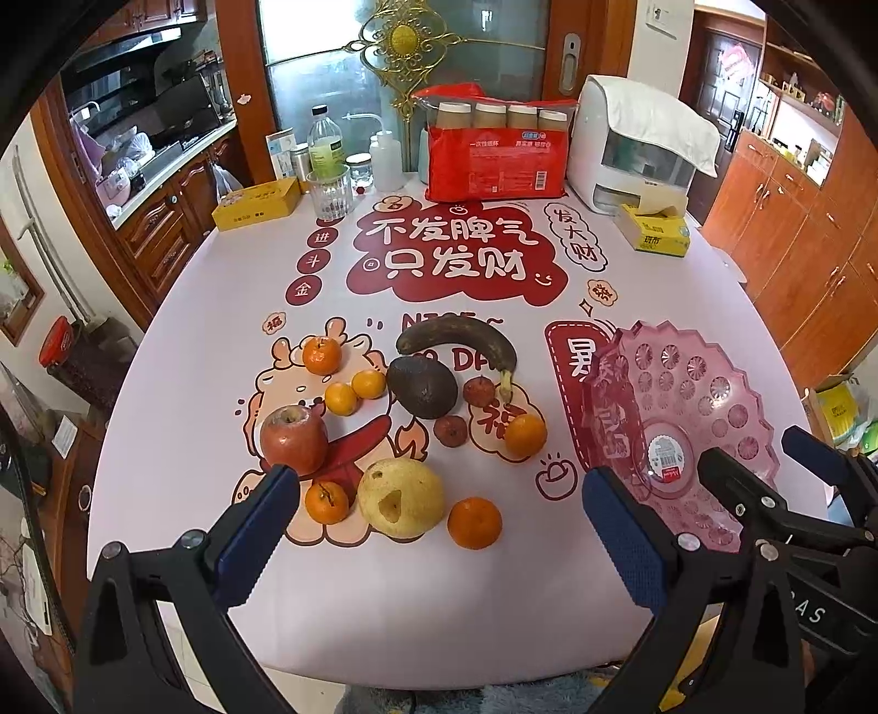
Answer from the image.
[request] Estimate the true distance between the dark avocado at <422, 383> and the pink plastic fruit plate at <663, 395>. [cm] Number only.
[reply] 28.2
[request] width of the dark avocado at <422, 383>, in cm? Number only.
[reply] 7.5
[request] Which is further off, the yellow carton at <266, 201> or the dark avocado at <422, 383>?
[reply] yellow carton
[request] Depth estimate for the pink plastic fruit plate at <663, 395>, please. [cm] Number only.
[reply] 33.4
